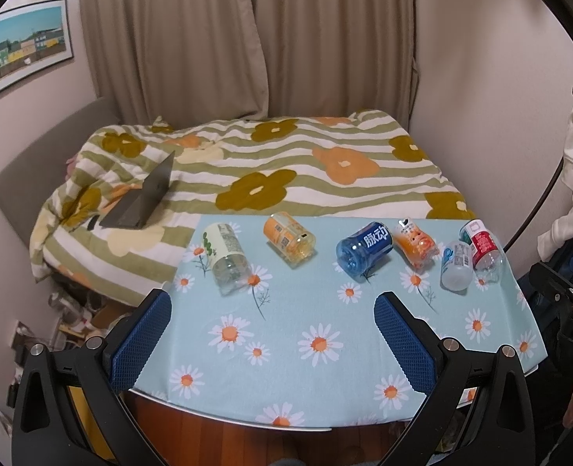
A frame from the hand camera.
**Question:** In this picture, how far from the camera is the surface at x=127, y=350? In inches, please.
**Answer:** 2.5 in

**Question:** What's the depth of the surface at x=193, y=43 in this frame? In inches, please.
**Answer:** 41.4 in

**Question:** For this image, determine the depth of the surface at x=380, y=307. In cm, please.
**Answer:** 10.9 cm

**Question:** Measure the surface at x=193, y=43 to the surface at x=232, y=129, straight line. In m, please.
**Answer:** 0.646 m

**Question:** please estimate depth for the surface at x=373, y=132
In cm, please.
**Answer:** 120.5 cm

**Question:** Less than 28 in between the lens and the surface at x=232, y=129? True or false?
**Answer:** false

